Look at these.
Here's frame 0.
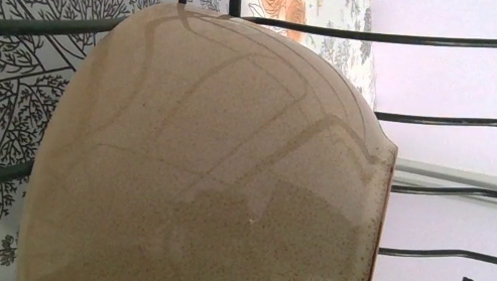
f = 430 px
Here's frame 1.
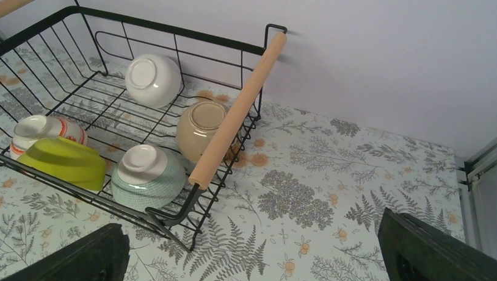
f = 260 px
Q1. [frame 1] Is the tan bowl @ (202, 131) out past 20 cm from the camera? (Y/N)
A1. Y.

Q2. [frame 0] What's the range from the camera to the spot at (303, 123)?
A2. Approx. 8.3 cm.

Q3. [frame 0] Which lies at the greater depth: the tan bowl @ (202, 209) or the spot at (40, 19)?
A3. The spot at (40, 19).

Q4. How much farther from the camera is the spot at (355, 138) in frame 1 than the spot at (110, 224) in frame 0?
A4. 43.2 cm.

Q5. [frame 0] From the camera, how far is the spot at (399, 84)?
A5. Approx. 50.1 cm.

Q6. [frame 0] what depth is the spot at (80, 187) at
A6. Approx. 7.3 cm.

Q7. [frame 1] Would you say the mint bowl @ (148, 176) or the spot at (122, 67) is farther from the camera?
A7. The spot at (122, 67).

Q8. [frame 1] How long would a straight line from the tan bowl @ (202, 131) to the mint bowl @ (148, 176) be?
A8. Approx. 10.3 cm.

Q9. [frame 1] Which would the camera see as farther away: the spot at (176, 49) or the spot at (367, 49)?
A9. The spot at (176, 49).

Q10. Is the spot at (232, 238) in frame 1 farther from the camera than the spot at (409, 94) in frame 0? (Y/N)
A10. N.

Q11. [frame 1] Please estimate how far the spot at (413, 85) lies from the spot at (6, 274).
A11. Approx. 66.1 cm.

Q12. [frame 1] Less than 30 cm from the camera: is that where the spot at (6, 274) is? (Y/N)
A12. N.

